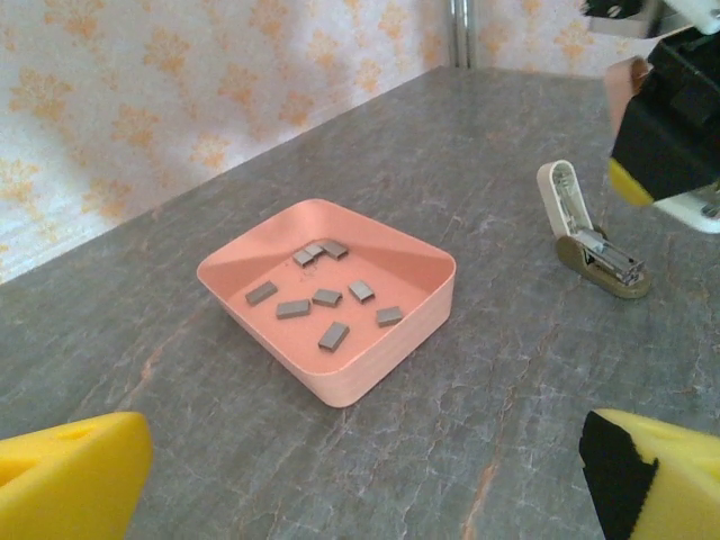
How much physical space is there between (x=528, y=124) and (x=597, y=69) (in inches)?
8.62

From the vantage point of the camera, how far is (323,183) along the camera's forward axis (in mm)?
526

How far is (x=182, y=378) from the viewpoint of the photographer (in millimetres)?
329

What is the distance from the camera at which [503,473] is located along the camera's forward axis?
0.230m

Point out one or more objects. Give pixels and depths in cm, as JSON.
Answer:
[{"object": "staples", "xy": [325, 299], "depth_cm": 35.3}, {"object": "stapler", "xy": [597, 257], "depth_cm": 31.4}, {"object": "salmon-pink tray", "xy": [433, 309], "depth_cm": 29.2}]

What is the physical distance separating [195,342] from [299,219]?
0.465 ft

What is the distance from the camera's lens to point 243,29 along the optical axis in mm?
562

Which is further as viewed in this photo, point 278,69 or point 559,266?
point 278,69

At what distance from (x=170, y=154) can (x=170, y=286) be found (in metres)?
0.221

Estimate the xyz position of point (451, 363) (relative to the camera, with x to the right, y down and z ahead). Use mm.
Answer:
(64, 61, 290)

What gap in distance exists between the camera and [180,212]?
0.545m

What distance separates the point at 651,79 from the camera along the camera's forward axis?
224 millimetres

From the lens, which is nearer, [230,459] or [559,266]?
[230,459]

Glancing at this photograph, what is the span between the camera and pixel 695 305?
0.937 ft

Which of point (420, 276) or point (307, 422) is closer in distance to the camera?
point (307, 422)

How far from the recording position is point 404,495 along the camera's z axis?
23.1 centimetres

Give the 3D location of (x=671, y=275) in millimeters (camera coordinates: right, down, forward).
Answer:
(223, 3, 309)

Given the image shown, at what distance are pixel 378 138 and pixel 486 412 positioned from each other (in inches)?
16.84
